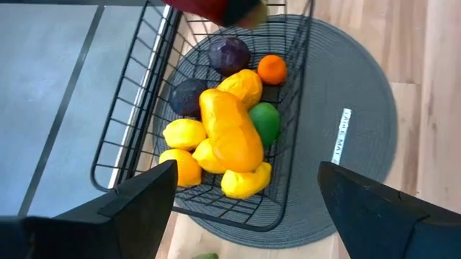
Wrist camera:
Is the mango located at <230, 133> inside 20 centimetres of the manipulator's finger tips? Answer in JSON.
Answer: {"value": true}
